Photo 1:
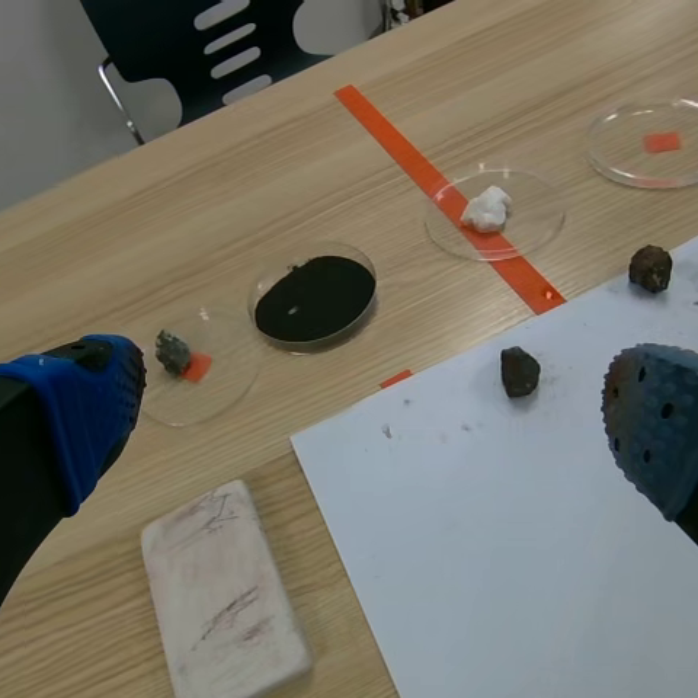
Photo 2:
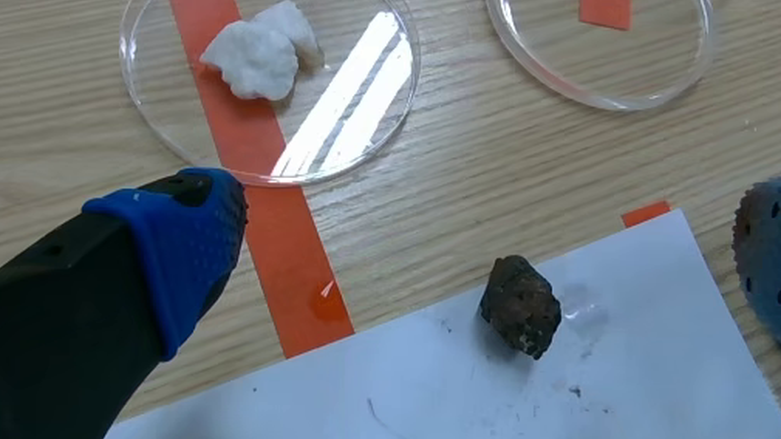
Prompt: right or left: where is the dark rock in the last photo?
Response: right

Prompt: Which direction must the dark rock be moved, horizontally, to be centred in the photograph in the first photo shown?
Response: right

